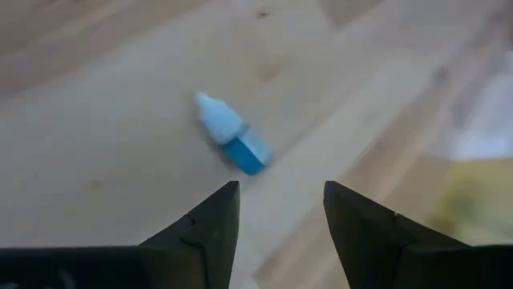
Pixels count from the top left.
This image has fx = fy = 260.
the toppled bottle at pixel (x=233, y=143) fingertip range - 4.0 cm
